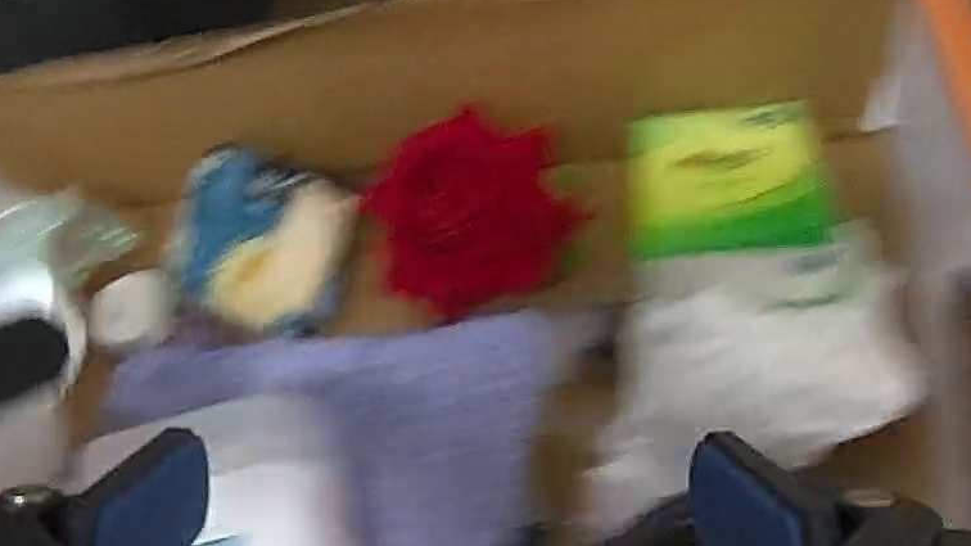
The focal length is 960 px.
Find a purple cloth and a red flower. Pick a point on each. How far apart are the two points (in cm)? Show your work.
Purple cloth: pixel (437, 410), depth ≈ 21.9 cm
Red flower: pixel (473, 225), depth ≈ 25.3 cm
Gap across the image ≈ 4.4 cm
Depth gap = 25.3 − 21.9 = 3.4 cm
Total distance = √(gap across the image² + depth gap²) = √(4.4² + 3.4²) = 5.6 cm
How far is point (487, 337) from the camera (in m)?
0.22
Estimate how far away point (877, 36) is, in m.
0.24
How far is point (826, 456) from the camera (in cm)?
20.6
